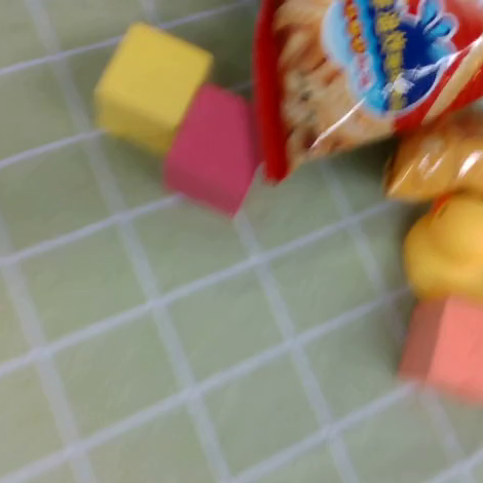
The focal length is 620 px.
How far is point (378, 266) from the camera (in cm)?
29.5
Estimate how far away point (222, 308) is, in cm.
27.5
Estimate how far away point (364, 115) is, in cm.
26.0
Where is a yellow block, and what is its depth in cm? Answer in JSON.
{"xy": [151, 84], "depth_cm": 25.7}
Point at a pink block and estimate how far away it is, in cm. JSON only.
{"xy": [213, 149], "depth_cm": 25.6}
